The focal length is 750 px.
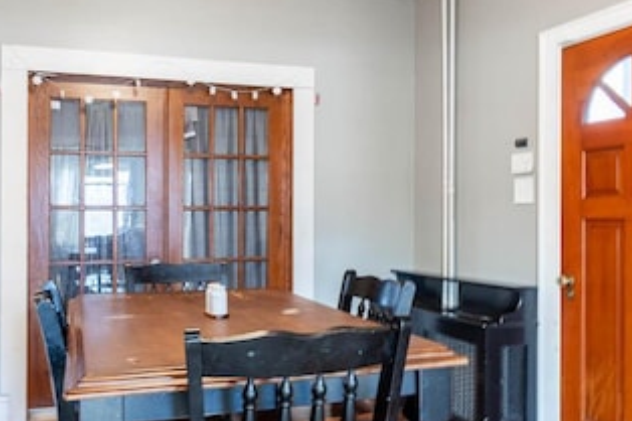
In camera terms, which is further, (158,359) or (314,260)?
(314,260)

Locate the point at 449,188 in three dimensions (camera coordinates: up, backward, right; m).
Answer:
(0.12, -4.37, 0.78)

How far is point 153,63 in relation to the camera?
432 centimetres

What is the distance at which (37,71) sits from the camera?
413cm

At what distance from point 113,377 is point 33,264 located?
9.57 ft

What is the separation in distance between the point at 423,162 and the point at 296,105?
0.87m

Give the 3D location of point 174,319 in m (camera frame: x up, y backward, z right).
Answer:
(-0.34, -2.31, -0.44)

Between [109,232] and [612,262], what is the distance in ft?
8.87

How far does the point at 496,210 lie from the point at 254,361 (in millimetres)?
2781

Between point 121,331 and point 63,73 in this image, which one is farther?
point 63,73

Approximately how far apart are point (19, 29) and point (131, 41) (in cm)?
59

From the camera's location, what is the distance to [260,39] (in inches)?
180

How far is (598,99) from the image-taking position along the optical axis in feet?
10.9

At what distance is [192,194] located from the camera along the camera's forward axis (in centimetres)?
448

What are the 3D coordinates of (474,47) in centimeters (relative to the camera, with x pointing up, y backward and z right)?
(90, -421, 88)

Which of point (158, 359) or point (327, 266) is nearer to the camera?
point (158, 359)

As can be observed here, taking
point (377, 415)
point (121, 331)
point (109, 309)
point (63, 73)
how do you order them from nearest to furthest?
point (377, 415)
point (121, 331)
point (109, 309)
point (63, 73)

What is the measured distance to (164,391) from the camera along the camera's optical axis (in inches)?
59.6

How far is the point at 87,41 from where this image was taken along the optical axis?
421 cm

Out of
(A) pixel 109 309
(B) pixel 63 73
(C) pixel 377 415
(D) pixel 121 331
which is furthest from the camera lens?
(B) pixel 63 73

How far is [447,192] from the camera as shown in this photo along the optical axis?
14.3 feet

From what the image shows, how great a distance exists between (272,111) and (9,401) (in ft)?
7.34

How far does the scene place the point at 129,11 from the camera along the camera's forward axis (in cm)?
430
